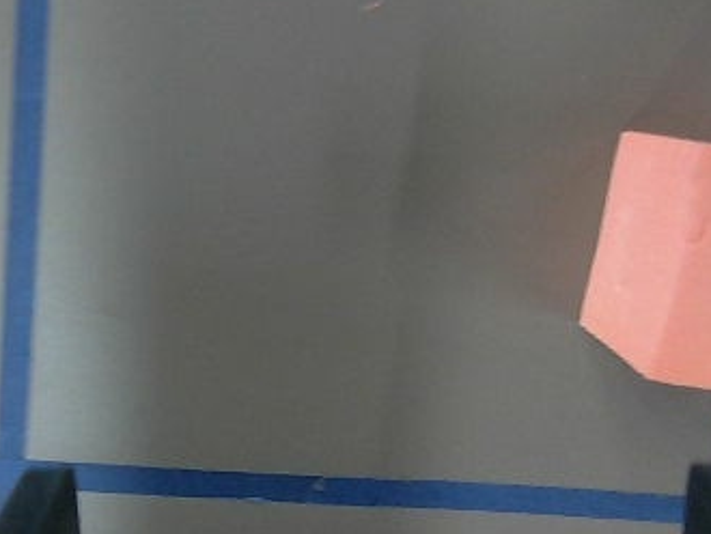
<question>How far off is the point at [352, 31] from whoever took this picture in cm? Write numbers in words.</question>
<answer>thirty-one centimetres</answer>
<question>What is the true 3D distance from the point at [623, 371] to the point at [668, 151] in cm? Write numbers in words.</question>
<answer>nine centimetres</answer>
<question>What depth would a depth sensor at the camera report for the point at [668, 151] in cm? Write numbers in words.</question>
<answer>twenty-eight centimetres</answer>
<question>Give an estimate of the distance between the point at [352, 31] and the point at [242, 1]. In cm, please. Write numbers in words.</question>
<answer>three centimetres</answer>
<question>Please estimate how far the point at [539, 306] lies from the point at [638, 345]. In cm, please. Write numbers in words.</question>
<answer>five centimetres</answer>
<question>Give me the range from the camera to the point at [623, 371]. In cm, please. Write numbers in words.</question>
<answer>thirty-three centimetres</answer>
